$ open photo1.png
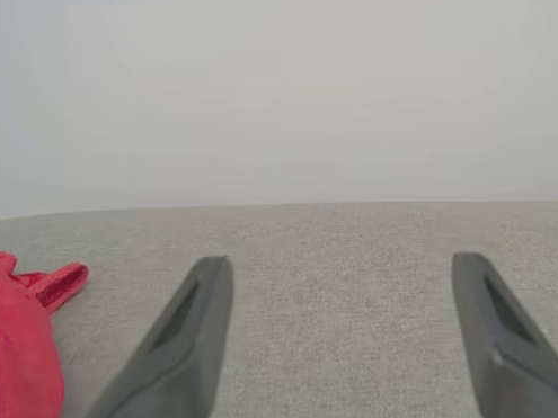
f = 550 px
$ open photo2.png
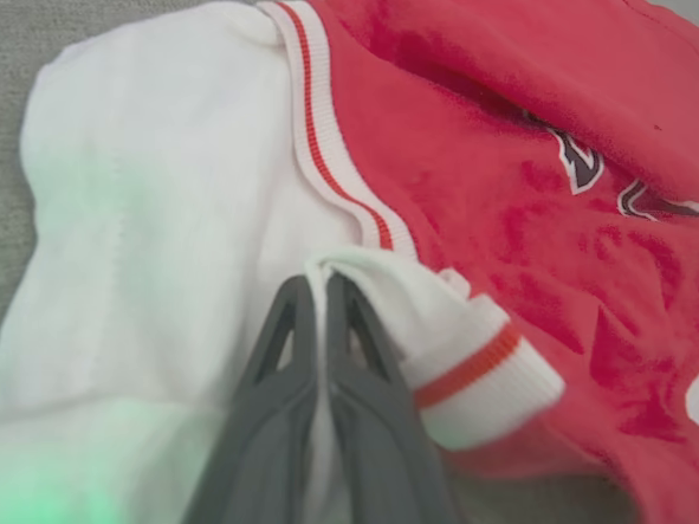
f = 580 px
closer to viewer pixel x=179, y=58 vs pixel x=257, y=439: pixel x=257, y=439
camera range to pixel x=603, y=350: 15.2 centimetres
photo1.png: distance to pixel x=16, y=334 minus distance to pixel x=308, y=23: -26.6 centimetres
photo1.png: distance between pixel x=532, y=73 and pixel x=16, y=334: 48.7 centimetres
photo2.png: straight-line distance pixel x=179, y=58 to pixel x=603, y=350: 12.4 centimetres
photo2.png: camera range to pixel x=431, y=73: 17.6 centimetres
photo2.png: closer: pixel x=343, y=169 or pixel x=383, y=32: pixel x=343, y=169
